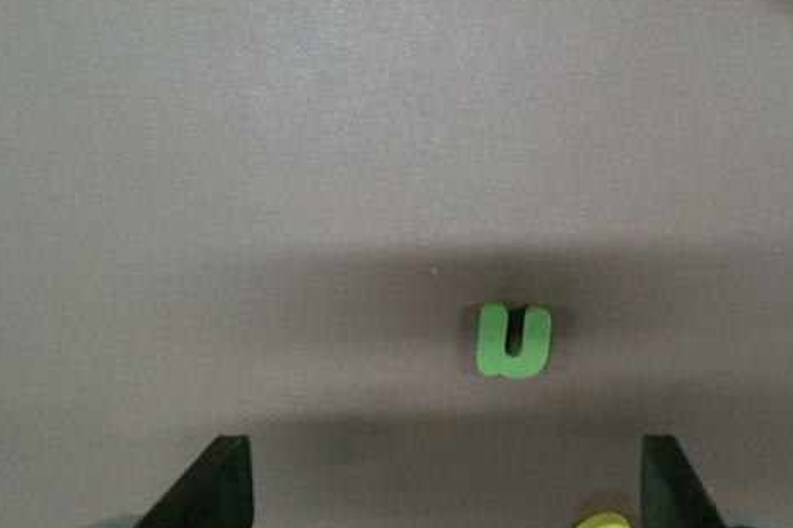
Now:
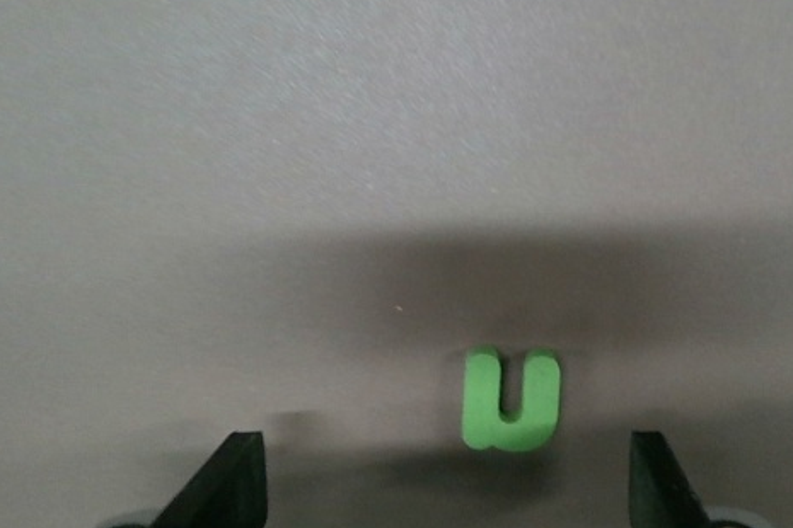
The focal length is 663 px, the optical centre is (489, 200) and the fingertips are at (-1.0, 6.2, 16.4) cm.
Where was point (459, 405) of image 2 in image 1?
[475, 344]
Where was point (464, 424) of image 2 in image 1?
[478, 358]
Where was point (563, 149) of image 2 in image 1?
[560, 157]
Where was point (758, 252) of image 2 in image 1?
[700, 242]
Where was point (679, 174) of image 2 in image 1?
[645, 181]
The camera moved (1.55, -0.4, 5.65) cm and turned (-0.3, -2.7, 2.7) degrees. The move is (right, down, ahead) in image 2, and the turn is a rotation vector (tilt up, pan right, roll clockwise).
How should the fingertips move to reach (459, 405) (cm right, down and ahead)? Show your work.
Match in image 1: (475, 344)
Lens distortion: small
Corrected for the turn = (475, 344) rotated by (0.3, 2.7, -2.7) degrees = (513, 340)
Parallax in y = 340 − 405 = -65 px
Pixels from centre = 340 − 200 = 140 px
Depth = (focal length × move down − pixels from centre × move ahead) / parallax = (663 × (-0.4) − 140 × 5.65) / (-65) = (-265.2 − 791) / (-65) = -1056.2 / (-65) = 16.2 cm
Right of the camera = (x − centre x) × depth / focal length = (459 − 489) × 16.2 / 663 = -0.7 cm
Down from the camera = (y − centre y) × depth / focal length = (405 − 200) × 16.2 / 663 = 5.0 cm
Offset = (right, down, depth) − fingertips = (-0.7, 5.0, 16.2) − (-1.0, 6.2, 16.4) = (0.3, -1.2, -0.2) cm
If I closed now, would that point be between the fingertips? maybe
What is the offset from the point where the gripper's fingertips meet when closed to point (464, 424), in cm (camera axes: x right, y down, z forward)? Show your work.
Match in image 1: (478, 358)
Lens distortion: small
Corrected for the turn = (478, 358) rotated by (0.3, 2.7, -2.7) degrees = (517, 354)
Parallax in y = 354 − 424 = -70 px
Pixels from centre = 354 − 200 = 154 px
Depth = (focal length × move down − pixels from centre × move ahead) / parallax = (663 × (-0.4) − 154 × 5.65) / (-70) = (-265.2 − 870.1) / (-70) = -1135.3 / (-70) = 16.2 cm
Right of the camera = (x − centre x) × depth / focal length = (464 − 489) × 16.2 / 663 = -0.6 cm
Down from the camera = (y − centre y) × depth / focal length = (424 − 200) × 16.2 / 663 = 5.5 cm
Offset = (right, down, depth) − fingertips = (-0.6, 5.5, 16.2) − (-1.0, 6.2, 16.4) = (0.4, -0.7, -0.2) cm
If I closed now, would that point be between the fingertips? yes
